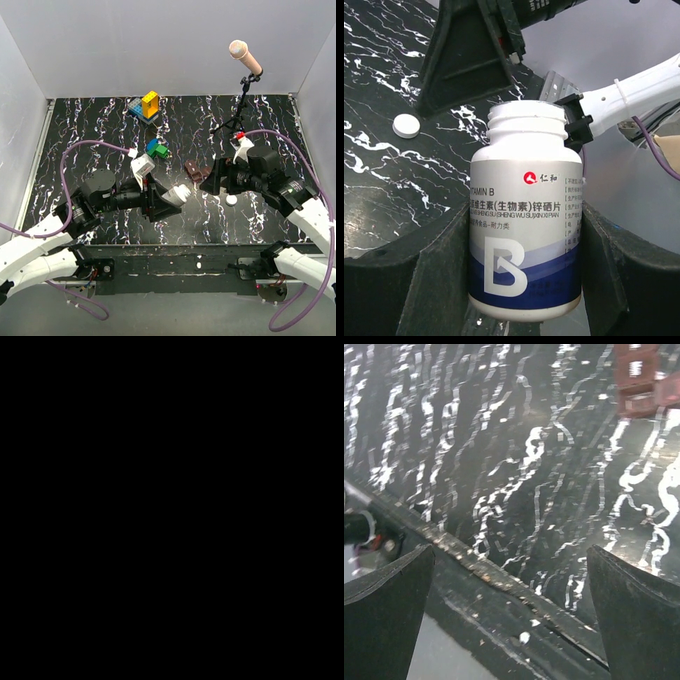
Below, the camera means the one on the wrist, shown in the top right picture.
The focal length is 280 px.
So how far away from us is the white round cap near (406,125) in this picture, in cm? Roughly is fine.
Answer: 44 cm
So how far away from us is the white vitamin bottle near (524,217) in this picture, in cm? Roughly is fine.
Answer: 10 cm
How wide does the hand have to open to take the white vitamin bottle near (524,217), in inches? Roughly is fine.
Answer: 2 in
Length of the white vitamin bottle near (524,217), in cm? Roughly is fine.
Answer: 8 cm
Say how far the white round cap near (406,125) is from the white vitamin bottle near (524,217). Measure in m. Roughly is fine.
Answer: 0.40 m
